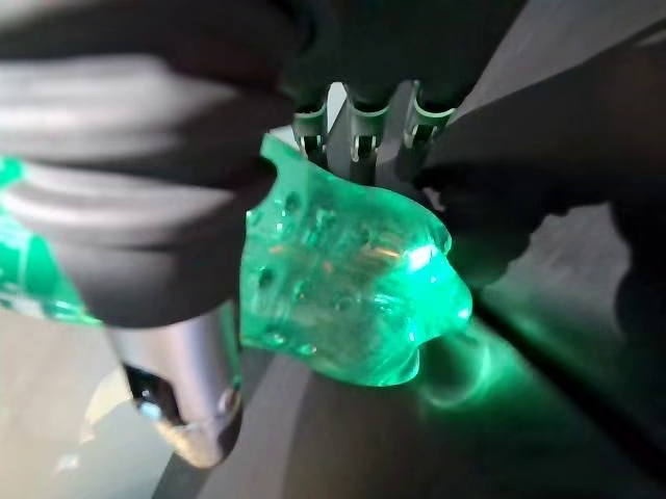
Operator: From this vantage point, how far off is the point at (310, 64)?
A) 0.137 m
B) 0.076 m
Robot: B)
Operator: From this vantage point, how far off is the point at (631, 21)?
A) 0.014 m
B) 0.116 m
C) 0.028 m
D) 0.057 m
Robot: B)
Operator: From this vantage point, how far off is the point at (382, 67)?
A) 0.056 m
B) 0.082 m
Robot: B)
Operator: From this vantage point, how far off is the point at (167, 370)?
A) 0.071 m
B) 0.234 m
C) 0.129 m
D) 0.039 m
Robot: A)
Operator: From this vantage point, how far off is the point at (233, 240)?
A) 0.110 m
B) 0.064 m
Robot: B)
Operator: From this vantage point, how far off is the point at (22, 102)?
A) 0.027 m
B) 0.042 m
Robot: B)
